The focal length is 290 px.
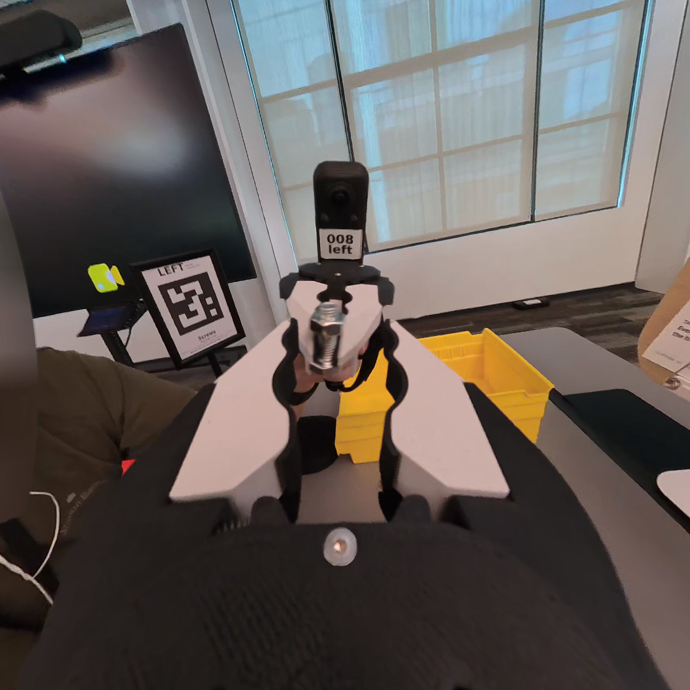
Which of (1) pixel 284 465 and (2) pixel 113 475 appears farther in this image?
(2) pixel 113 475

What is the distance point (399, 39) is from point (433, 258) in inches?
66.37

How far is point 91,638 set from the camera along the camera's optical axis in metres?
0.043

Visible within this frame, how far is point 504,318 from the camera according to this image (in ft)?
8.725

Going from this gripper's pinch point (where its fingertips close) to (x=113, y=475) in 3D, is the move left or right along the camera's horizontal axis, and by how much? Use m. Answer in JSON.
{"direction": "left", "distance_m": 0.296}

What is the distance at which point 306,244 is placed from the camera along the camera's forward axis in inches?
112.96

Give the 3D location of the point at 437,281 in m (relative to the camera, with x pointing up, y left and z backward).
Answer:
(0.625, -0.915, -2.852)

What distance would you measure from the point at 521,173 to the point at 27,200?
3376mm

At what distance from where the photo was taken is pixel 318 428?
1.693 feet

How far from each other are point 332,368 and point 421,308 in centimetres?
294.6

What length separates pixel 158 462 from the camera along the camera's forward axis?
0.068 metres

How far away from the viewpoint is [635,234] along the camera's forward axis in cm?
260.3

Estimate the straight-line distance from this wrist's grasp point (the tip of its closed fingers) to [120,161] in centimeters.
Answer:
169.6

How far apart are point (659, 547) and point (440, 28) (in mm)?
3282

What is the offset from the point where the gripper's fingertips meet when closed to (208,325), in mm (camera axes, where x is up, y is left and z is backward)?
(50, 427, -757)

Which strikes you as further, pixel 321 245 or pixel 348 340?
pixel 321 245

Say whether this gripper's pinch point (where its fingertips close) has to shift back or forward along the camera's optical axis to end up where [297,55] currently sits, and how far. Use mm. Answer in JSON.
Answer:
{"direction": "forward", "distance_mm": 2166}

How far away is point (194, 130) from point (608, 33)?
312.2 centimetres

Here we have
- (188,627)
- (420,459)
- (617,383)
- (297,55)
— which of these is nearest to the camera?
(188,627)

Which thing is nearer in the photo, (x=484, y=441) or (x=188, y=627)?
(x=188, y=627)

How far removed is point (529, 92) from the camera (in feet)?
7.642

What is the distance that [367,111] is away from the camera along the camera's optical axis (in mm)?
2438

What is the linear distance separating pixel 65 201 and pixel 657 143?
13.403 ft

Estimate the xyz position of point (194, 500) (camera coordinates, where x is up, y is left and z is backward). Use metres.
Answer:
(-0.033, 0.032, -0.061)

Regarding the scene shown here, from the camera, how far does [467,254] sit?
2.745 m

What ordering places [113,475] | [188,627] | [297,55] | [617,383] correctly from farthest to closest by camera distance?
1. [297,55]
2. [617,383]
3. [113,475]
4. [188,627]

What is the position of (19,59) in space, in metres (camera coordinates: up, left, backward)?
(1.066, 1.218, -1.082)
